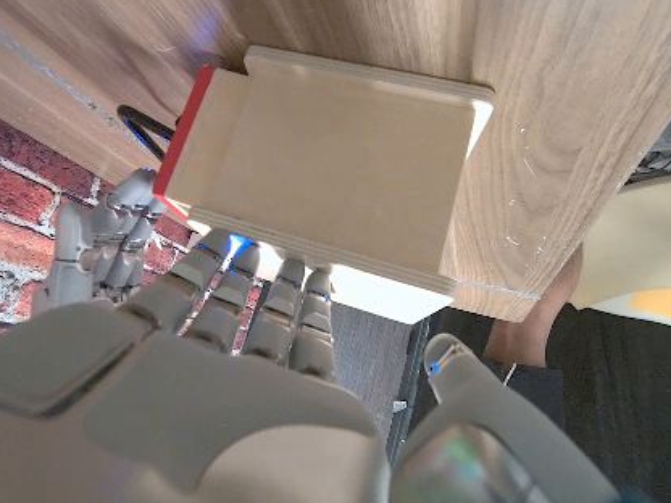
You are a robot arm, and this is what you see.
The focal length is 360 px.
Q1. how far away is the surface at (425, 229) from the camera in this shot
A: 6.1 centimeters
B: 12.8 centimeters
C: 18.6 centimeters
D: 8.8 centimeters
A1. C

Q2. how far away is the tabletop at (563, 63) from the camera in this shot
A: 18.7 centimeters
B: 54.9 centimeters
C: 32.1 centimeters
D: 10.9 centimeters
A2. A

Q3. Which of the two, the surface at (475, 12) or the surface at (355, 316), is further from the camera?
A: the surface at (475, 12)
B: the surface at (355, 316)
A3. B

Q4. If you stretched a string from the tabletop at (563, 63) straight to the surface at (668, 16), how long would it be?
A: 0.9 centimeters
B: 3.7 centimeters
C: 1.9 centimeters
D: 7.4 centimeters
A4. B

